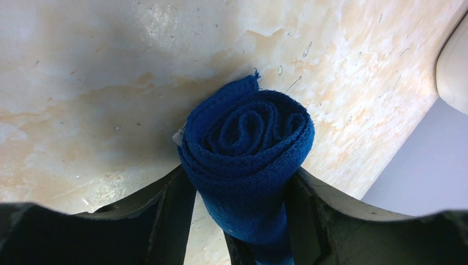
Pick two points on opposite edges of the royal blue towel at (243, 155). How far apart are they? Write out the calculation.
True span ~ 9.5 cm
Endpoints: (231, 235), (257, 73)
Span in pixels = sqrt((257 - 231)**2 + (235 - 73)**2) = 164 px
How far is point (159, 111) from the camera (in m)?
0.116
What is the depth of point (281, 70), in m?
0.155
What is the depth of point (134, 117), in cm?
10.9
